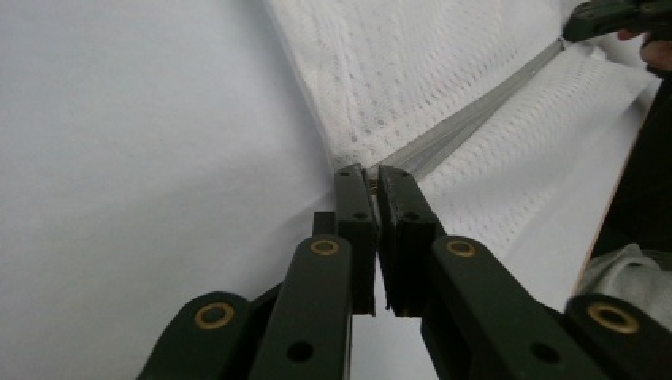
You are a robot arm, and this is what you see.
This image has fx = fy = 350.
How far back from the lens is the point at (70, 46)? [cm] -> Roughly 9.6 centimeters.
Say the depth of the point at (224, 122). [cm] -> Roughly 11.7 centimeters.
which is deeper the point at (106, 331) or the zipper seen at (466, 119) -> The zipper seen at (466, 119).
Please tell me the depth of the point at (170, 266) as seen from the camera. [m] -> Roughly 0.100 meters.
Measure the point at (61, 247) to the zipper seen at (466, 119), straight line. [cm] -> Roughly 18.6 centimeters.
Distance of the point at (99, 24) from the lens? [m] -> Roughly 0.101 meters.
